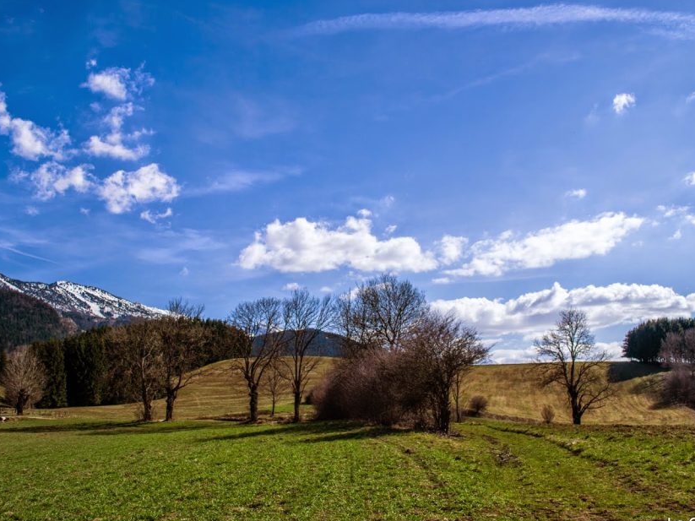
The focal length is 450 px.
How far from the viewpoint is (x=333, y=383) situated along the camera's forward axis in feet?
158

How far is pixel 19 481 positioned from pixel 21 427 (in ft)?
121

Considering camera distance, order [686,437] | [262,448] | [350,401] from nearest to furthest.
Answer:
[686,437] → [262,448] → [350,401]

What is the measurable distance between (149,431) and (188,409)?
33.4 m

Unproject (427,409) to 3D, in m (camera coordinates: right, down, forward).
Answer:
(6.57, 12.32, 36.12)

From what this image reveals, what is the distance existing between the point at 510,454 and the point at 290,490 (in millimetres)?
13312

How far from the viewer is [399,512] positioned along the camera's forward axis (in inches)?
530

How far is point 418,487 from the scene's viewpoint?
1601 cm

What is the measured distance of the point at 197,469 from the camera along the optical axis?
2079 centimetres

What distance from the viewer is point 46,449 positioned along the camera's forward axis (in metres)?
30.8

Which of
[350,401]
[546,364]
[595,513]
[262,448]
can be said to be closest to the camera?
[595,513]

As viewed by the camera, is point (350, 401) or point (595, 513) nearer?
point (595, 513)

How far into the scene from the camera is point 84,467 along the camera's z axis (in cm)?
2319

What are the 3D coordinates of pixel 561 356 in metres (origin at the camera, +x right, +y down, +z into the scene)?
(27.75, 12.70, 56.95)

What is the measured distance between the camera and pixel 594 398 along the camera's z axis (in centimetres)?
5539

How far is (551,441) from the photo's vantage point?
29983 millimetres

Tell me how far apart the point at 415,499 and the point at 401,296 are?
44785 mm

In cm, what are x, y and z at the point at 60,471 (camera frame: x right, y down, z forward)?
(-1410, 1047, 2234)

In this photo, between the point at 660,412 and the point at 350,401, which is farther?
the point at 660,412

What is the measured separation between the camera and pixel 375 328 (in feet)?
191

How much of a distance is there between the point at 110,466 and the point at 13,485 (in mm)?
3989

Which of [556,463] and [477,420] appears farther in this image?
[477,420]

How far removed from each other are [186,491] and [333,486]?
18.2 feet
